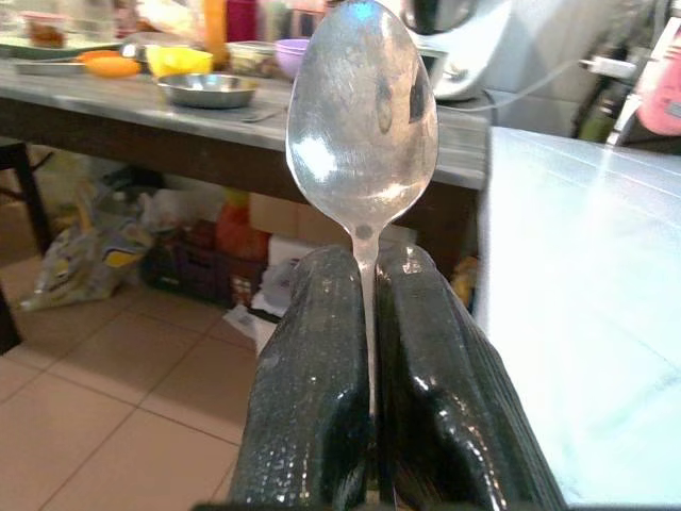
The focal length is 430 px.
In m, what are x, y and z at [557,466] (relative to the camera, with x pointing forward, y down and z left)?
(0.161, 0.081, -0.079)

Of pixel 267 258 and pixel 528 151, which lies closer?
pixel 528 151

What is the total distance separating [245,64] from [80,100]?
40.5 cm

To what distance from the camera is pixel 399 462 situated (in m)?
0.07

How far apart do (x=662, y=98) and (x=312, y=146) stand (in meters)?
0.74

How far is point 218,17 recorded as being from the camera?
3.086 feet

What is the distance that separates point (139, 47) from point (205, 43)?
14.4cm

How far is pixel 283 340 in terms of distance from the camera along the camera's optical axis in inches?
2.56

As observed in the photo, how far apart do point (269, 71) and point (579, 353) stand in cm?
90.3

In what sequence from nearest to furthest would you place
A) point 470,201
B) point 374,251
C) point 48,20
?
point 374,251 → point 470,201 → point 48,20

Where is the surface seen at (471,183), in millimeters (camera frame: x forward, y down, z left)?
(506, -76, -150)

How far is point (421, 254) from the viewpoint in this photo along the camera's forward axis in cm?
9.2

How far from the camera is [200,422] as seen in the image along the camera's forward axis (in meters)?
1.00

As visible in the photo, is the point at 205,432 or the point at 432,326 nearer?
the point at 432,326

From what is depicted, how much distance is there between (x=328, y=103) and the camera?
4.47 inches

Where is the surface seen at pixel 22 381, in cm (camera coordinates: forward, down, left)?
(104.5, 32.4, 78.1)

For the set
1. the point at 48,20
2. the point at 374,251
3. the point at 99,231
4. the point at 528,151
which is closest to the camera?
the point at 374,251

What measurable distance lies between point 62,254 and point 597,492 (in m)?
1.44

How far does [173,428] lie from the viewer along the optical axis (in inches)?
38.51

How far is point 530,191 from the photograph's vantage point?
1.543 ft

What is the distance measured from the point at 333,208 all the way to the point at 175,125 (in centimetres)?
55.2

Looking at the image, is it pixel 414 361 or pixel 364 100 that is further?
pixel 364 100

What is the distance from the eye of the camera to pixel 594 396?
19.7 cm
